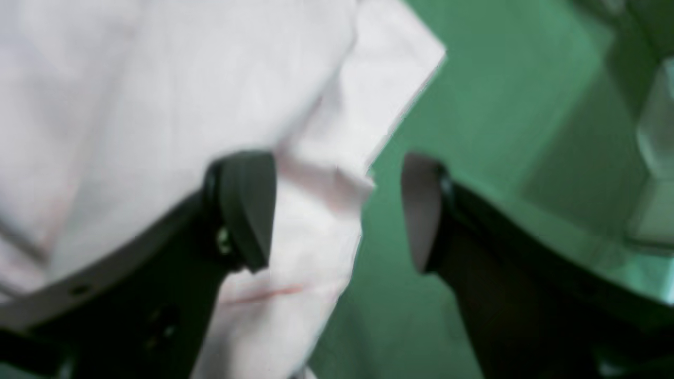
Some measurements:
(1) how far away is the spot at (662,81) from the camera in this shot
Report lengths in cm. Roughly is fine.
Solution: 38 centimetres
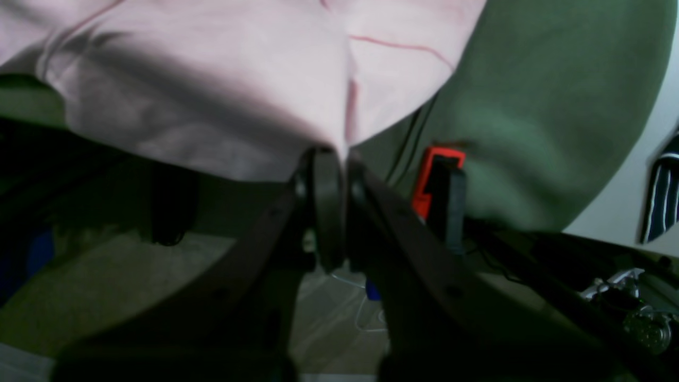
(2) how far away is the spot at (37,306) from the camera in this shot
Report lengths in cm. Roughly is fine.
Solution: 95 centimetres
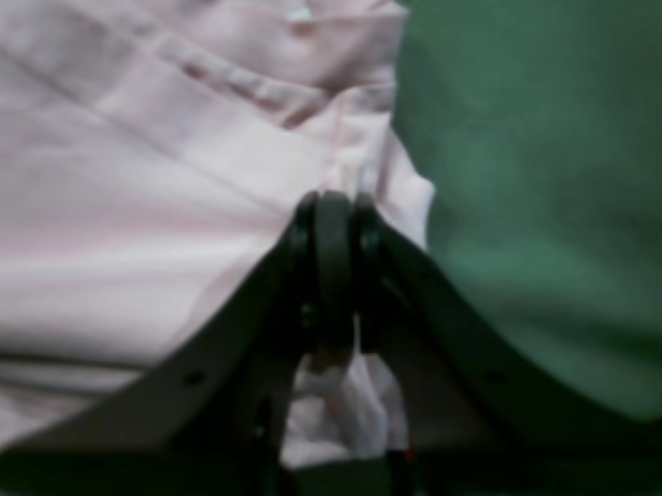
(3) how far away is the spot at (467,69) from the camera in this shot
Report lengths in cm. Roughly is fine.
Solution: 17 centimetres
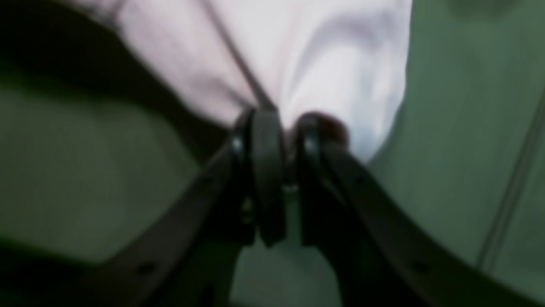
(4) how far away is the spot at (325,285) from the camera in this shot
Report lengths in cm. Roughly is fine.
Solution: 21 centimetres
